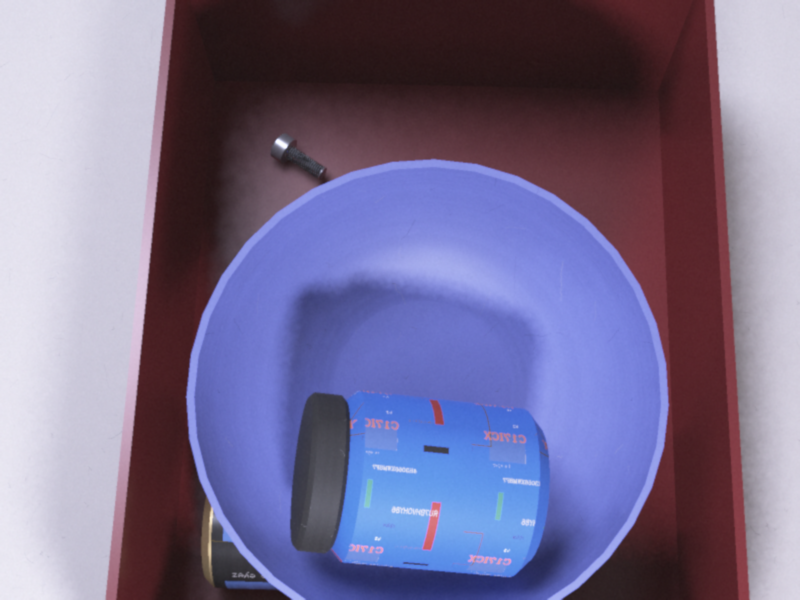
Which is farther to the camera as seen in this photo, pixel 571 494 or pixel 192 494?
pixel 192 494

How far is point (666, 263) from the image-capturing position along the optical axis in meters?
0.680

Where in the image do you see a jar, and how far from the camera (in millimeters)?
[419,483], 487 millimeters

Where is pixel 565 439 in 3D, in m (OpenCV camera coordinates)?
(0.073, 0.061, 0.558)

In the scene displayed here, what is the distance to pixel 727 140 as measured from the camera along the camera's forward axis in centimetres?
70.9

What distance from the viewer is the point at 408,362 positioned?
22.17 inches

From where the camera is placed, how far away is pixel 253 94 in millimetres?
718

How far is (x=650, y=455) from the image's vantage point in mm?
520

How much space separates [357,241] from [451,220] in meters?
0.042

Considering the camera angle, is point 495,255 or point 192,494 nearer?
point 495,255

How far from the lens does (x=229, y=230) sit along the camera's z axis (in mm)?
691

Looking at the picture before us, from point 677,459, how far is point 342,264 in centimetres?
20.9

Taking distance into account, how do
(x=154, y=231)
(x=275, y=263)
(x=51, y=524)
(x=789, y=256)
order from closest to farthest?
(x=275, y=263)
(x=154, y=231)
(x=51, y=524)
(x=789, y=256)

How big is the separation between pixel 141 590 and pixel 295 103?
290mm

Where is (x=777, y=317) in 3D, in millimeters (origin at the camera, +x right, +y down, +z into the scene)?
(201, 9, 676)

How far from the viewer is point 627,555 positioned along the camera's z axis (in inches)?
24.92

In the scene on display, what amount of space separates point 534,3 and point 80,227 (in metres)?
0.272

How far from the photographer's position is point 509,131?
70.9 cm
